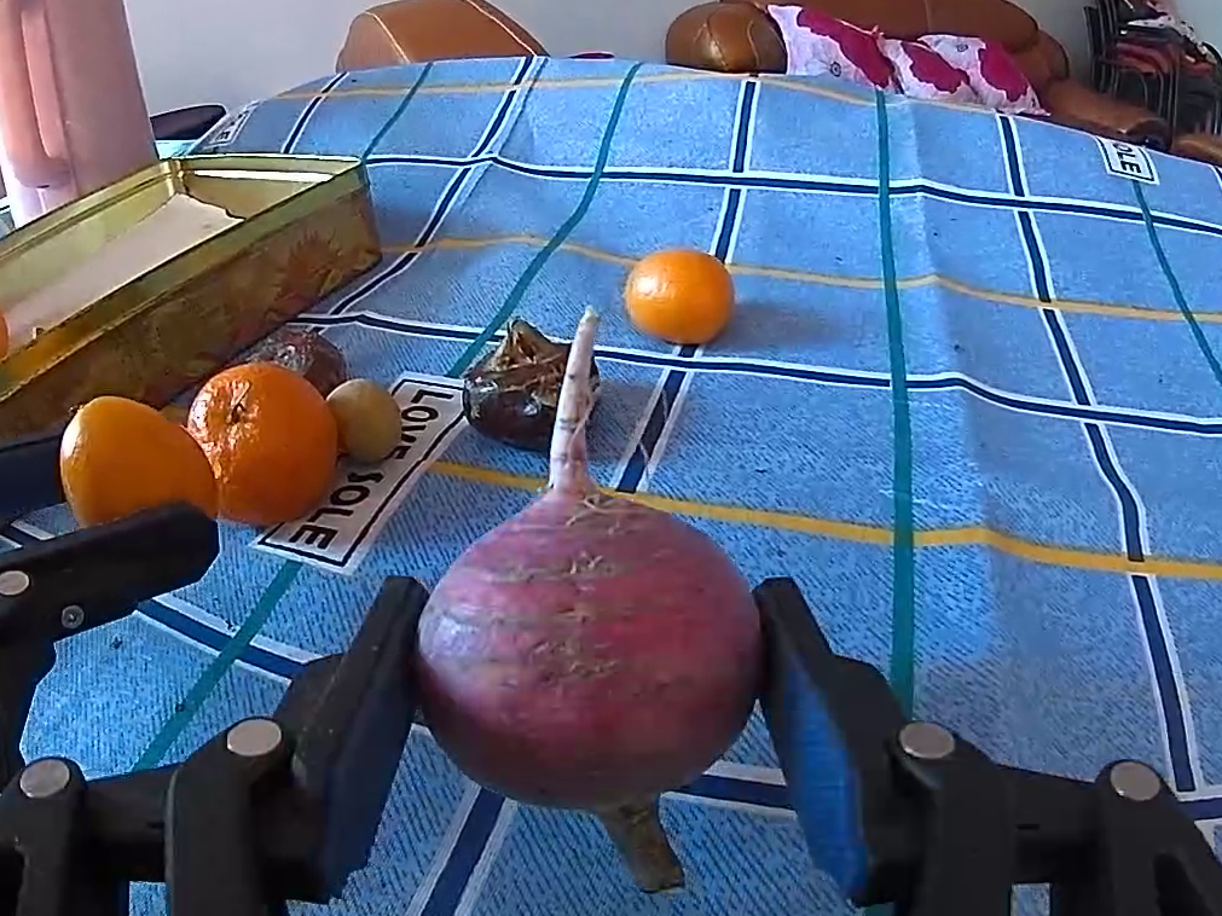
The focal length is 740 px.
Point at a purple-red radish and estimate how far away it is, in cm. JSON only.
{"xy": [591, 647], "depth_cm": 8.8}
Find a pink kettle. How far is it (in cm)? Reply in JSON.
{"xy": [62, 69], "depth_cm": 39.5}
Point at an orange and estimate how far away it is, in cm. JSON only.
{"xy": [262, 423], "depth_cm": 18.7}
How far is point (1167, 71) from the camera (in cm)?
244.8
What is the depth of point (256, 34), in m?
2.13
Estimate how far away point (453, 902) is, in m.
0.11
